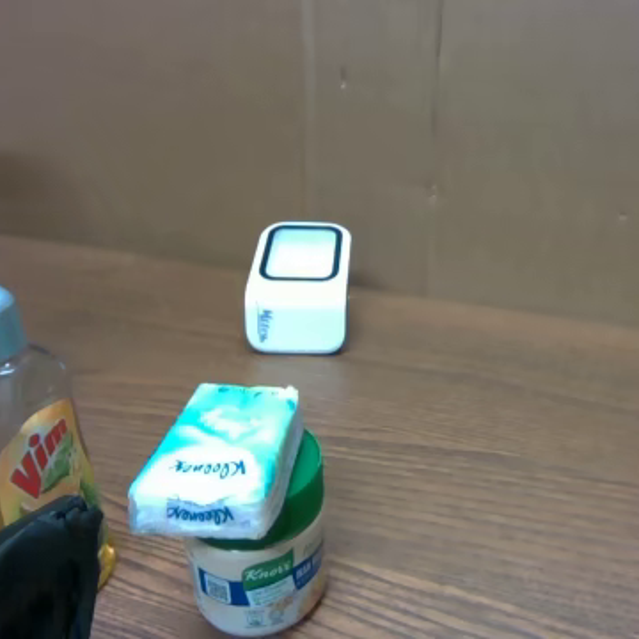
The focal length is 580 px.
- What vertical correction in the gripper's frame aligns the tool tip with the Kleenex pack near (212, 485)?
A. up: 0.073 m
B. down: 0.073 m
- B. down: 0.073 m
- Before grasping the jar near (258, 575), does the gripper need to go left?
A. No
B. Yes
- B. Yes
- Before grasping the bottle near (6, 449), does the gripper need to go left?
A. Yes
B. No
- A. Yes
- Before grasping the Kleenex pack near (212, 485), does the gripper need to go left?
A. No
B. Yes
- B. Yes
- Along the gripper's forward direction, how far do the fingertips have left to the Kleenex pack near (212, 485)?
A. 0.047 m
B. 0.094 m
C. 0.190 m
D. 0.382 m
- B. 0.094 m
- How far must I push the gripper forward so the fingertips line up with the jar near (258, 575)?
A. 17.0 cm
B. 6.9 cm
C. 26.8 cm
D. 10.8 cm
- D. 10.8 cm
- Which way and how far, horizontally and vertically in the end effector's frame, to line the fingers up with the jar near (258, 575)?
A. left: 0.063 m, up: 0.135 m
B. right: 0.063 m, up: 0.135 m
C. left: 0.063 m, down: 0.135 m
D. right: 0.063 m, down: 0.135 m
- C. left: 0.063 m, down: 0.135 m
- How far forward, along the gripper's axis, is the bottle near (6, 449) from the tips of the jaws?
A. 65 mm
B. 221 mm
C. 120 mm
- C. 120 mm
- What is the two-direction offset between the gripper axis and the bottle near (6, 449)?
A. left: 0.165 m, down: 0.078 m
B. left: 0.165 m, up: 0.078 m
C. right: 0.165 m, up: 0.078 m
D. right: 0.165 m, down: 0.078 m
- A. left: 0.165 m, down: 0.078 m
